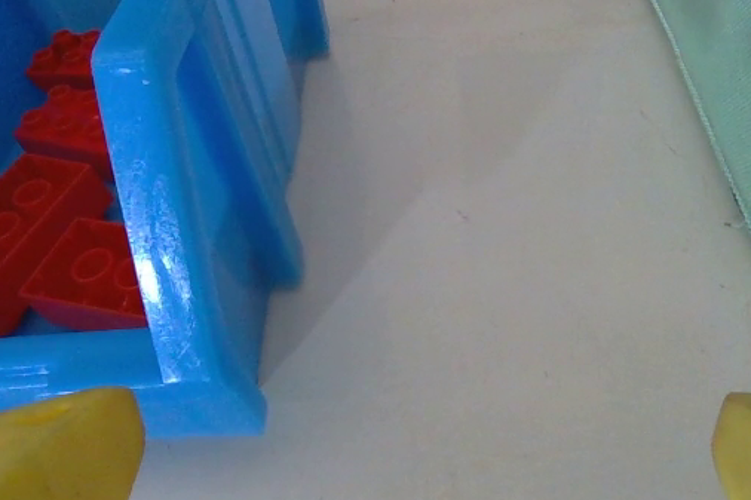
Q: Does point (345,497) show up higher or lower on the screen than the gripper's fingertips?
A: lower
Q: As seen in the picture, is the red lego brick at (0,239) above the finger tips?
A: yes
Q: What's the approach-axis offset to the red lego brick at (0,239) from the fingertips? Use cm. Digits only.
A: 9.6
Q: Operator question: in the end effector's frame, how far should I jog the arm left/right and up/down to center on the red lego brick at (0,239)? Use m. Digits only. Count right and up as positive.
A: -0.141, -0.022
